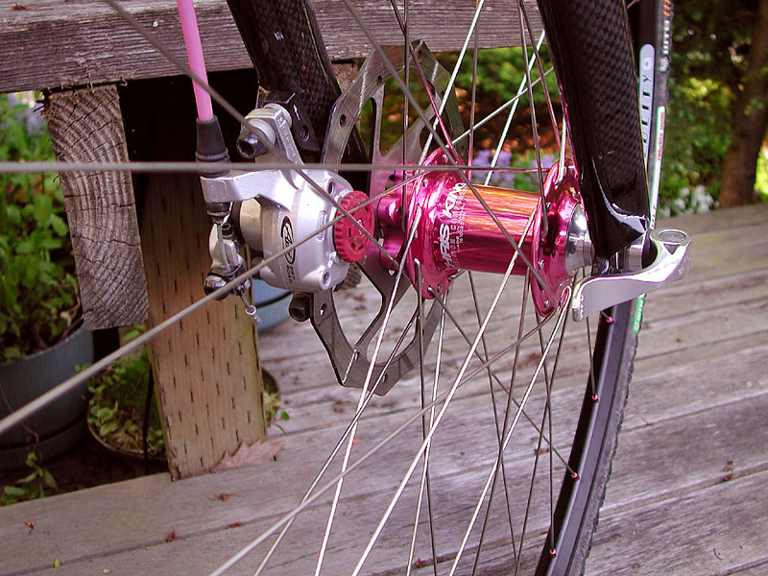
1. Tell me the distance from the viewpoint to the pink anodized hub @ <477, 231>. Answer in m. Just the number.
0.558
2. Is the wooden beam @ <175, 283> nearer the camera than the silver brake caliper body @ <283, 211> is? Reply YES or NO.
NO
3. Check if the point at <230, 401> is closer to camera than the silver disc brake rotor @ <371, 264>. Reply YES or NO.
NO
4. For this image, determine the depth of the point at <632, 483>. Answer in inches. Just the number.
29.1
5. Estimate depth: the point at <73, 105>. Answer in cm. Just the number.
60.3
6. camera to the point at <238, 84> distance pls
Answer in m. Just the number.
0.685
